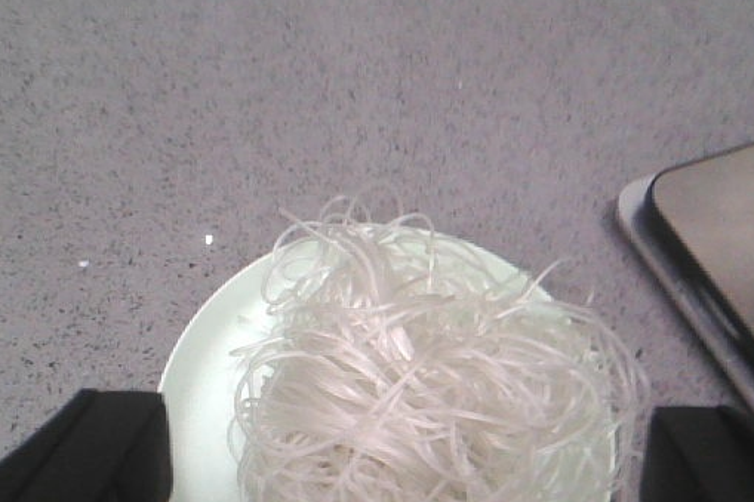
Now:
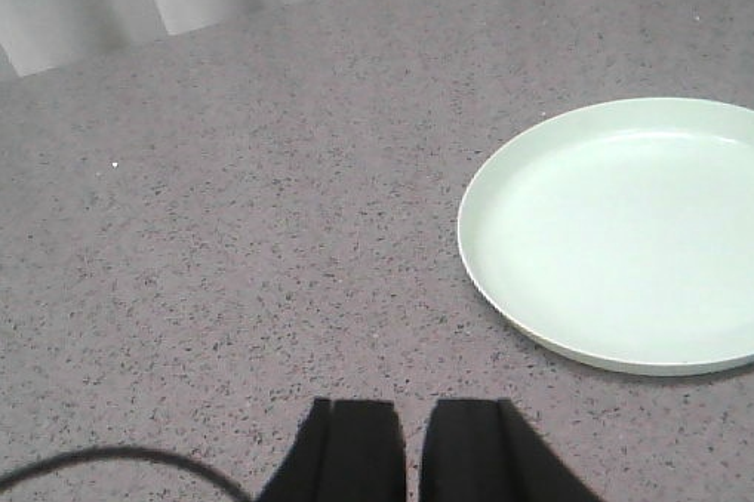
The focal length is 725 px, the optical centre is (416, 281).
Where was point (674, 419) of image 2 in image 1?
out of view
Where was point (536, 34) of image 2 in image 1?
[278, 76]
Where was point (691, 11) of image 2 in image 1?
[454, 72]
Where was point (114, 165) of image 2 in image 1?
out of view
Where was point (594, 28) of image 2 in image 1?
[347, 80]
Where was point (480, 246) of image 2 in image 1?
[187, 444]
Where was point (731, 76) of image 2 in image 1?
[489, 180]
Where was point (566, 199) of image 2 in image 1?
hidden
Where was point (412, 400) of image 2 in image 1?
out of view
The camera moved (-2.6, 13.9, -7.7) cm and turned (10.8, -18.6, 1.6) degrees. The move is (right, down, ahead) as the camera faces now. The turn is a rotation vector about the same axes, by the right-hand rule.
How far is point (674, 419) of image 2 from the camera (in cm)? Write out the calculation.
Match in image 1: out of view, so can't triangulate
Depth: about 28.8 cm
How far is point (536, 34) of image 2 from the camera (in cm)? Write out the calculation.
Match in image 1: (278, 76)
Lens distortion: small
Without the rotation = (278, 76) rotated by (-10.8, 18.6, -1.6) degrees = (513, 220)
Disparity in y = 220 - 34 = 186 px
Pixels from centre = 220 - 281 = -61 px
Depth = (focal length * move down - pixels from centre * move ahead) / disparity = (725 * 13.9 - (-61) * (-7.7)) / 186 = (10077.5 - 469.7) / 186 = 9607.8 / 186 = 51.7 cm
